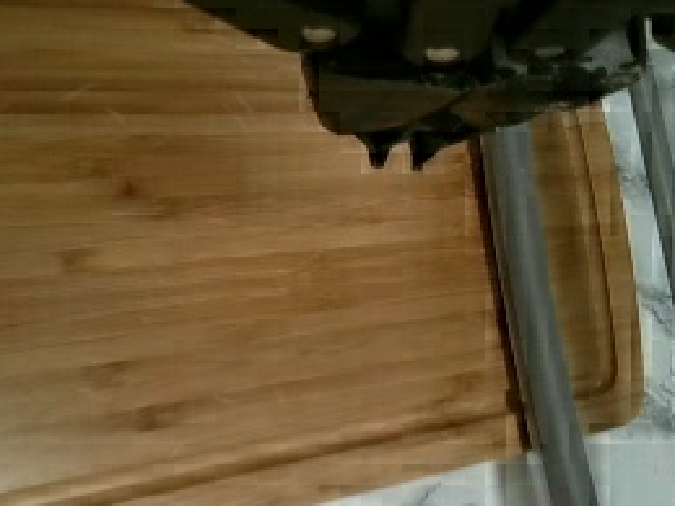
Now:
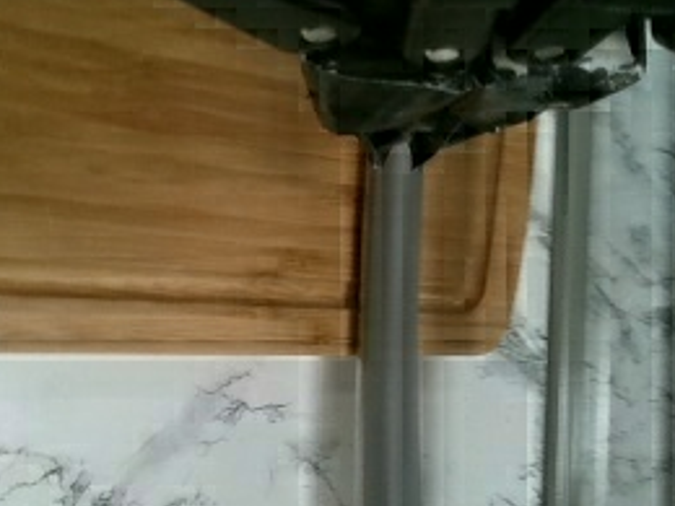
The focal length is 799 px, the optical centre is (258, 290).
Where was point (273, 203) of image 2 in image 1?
[438, 341]
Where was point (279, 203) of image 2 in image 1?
[441, 340]
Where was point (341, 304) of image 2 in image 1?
[506, 410]
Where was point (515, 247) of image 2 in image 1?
[633, 325]
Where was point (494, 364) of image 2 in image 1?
[635, 426]
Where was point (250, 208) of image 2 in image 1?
[421, 350]
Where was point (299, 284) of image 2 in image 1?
[472, 402]
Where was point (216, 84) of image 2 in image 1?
[375, 258]
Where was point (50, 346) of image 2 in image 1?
[302, 501]
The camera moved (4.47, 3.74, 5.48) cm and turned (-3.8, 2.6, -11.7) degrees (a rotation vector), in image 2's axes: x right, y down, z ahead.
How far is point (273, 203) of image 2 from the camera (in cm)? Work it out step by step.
Match in image 1: (438, 341)
Lens distortion: small
Corrected for the turn = (438, 341) rotated by (3.8, -2.6, 11.7) degrees = (391, 319)
Disparity in x = 391 - 273 = 118 px
Pixels from centre = 391 - 258 = 133 px
Depth = (focal length * move right - pixels from centre * move ahead) / disparity = (799 * 4.47 - 133 * 5.48) / 118 = (3571.53 - 728.84) / 118 = 2842.69 / 118 = 24.1 cm
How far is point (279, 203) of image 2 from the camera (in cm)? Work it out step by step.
Match in image 1: (441, 340)
Lens distortion: small
Corrected for the turn = (441, 340) rotated by (3.8, -2.6, 11.7) degrees = (395, 319)
Disparity in x = 395 - 279 = 116 px
Pixels from centre = 395 - 258 = 137 px
Depth = (focal length * move right - pixels from centre * move ahead) / disparity = (799 * 4.47 - 137 * 5.48) / 116 = (3571.53 - 750.76) / 116 = 2820.77 / 116 = 24.3 cm
